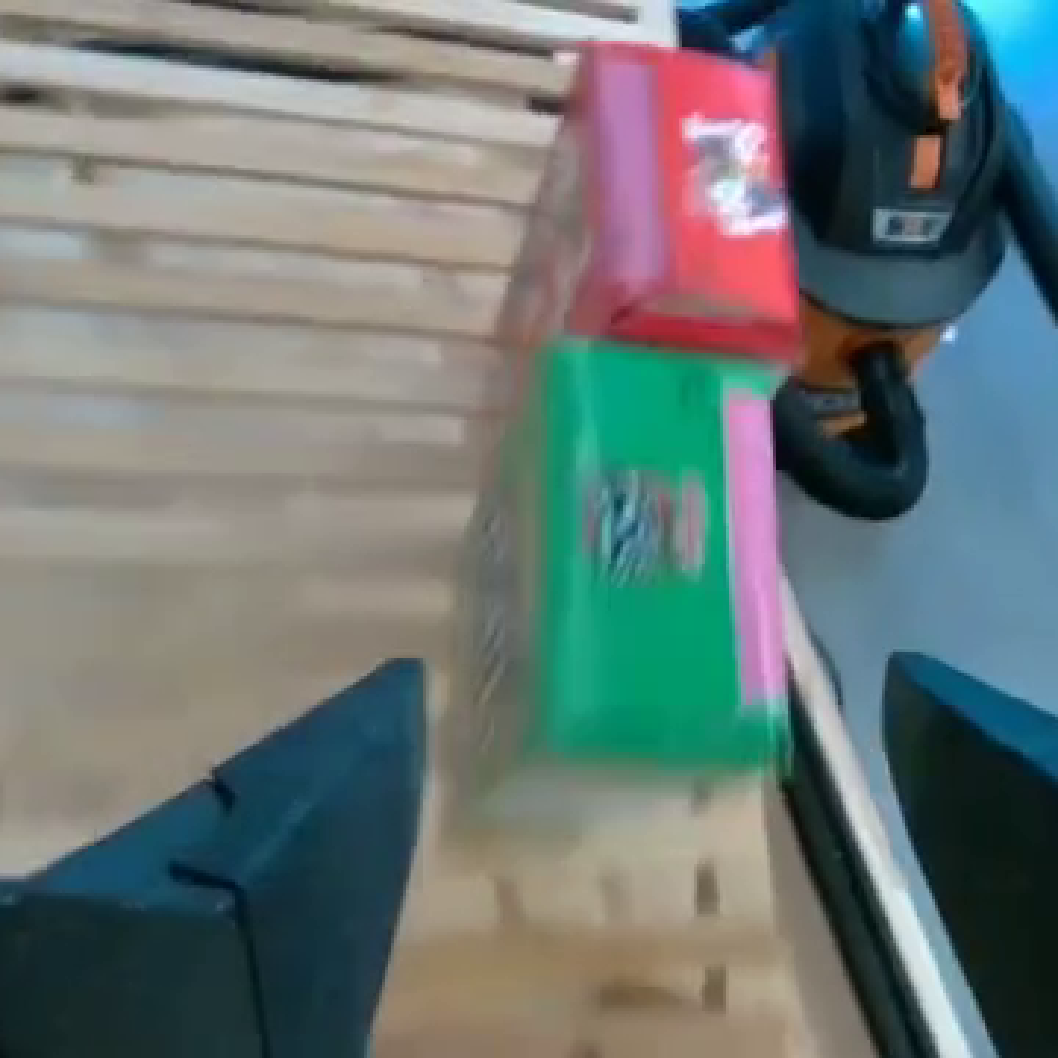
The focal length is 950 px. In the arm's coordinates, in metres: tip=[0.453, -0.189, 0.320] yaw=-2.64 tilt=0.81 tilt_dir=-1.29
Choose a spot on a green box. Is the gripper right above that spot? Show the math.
Green box: pixel (624, 574)
Where the gripper would land: (487, 842)
Offset right in the picture ≈ 0.007 m
Offset up in the picture ≈ 0.034 m
Picture right, in the arm's axes = (cos(yaw), sin(yaw)) = (cos(-2.64), sin(-2.64)) = (-0.877, -0.481)
Picture up, in the arm's axes = (-sin(yaw), cos(yaw)) = (0.481, -0.877)
Move = offset right × picture right + offset up × picture up = 0.007 × (-0.877, -0.481) + 0.034 × (0.481, -0.877) = (0.010, -0.033) m
Target = tip + move = (0.453, -0.189) + (0.010, -0.033) = (0.463, -0.222) m
Length of the move = √(0.010² + (-0.033)²) = 0.034 m
Lined up (within 0.02 m)? 0.034 ≥ 0.02, so no
